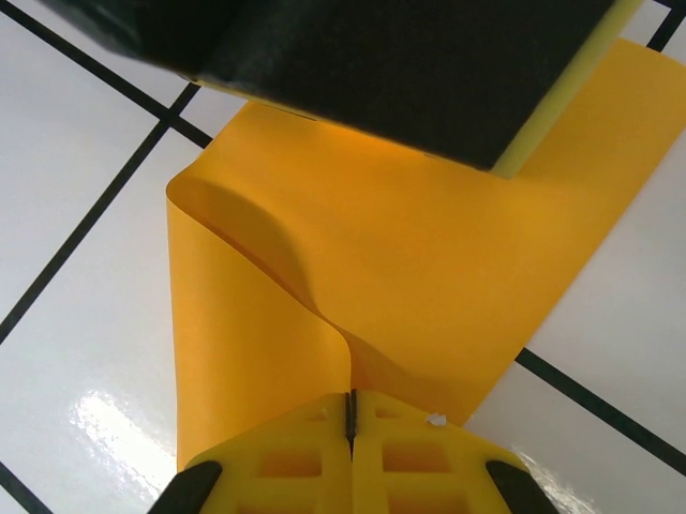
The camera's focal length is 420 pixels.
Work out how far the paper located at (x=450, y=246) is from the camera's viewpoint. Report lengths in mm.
105 millimetres.

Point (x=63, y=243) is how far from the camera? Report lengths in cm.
11.7 centimetres.

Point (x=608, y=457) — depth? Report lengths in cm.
9.4 centimetres.

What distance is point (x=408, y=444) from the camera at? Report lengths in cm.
7.0 centimetres.

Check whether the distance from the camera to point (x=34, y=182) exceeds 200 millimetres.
Nope.

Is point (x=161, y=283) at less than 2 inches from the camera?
Nope.

